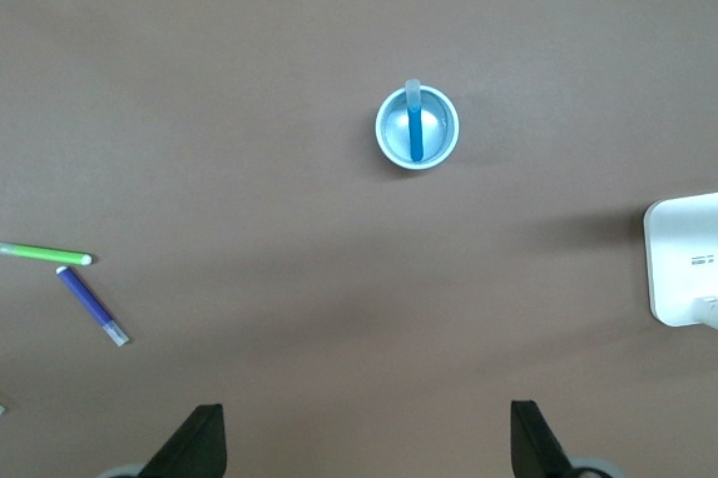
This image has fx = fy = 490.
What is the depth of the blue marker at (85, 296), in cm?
65.7
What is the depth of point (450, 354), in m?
0.666
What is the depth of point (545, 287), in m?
0.648
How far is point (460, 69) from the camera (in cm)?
61.1
